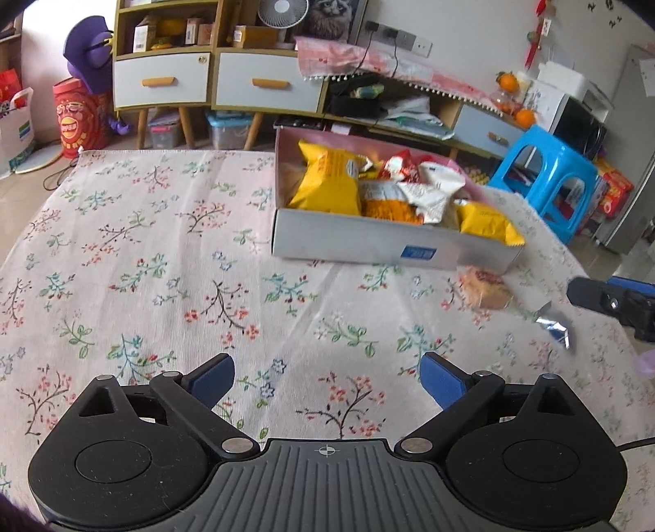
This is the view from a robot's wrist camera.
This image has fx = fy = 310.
Of the two, the spot at (329, 429) and the spot at (508, 204), which one is farther back?
a: the spot at (508, 204)
b: the spot at (329, 429)
a: the spot at (508, 204)
distance from camera to the spot at (238, 379)?
a: 33.9 centimetres
b: 17.2 centimetres
b: 17.2 centimetres
Camera-to-spot at (166, 336) range?
a: 18.0 centimetres
b: 37.9 centimetres
a: 18.0 centimetres
What's the z-distance of the spot at (330, 366) from the camera?
a: 19.2 centimetres
b: 42.0 centimetres
c: 28.4 centimetres
a: 19.2 centimetres
Guess how far the spot at (532, 140) is from the lens.
a: 90.5 centimetres
b: 47.0 centimetres
a: 90.5 centimetres
